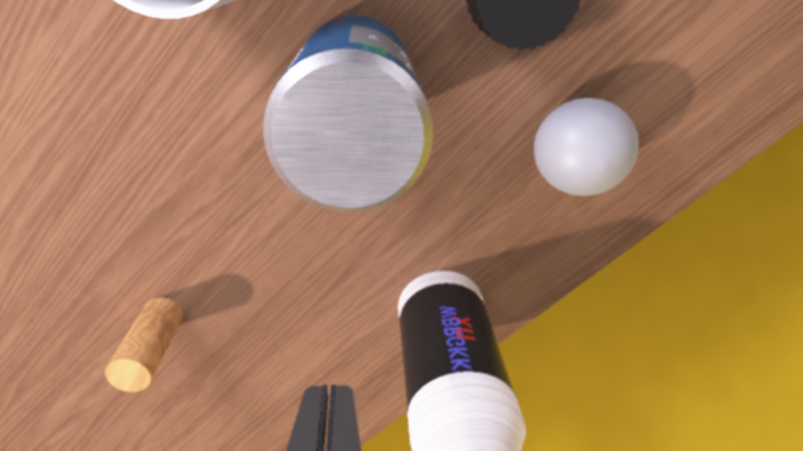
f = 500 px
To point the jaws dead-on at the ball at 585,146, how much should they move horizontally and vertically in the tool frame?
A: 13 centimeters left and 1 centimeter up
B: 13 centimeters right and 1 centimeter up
B
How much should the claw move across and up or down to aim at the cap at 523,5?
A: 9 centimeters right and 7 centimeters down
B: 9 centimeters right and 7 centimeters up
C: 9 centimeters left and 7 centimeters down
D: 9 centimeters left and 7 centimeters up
B
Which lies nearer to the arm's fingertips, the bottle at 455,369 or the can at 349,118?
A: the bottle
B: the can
B
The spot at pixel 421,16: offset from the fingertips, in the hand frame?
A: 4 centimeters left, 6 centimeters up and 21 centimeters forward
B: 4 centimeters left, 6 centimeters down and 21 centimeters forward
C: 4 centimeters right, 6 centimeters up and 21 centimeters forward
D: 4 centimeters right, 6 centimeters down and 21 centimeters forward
C
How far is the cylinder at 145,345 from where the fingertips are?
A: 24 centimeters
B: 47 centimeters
A
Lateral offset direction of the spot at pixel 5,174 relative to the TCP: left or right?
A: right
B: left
B
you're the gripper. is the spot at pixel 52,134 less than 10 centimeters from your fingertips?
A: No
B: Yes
A
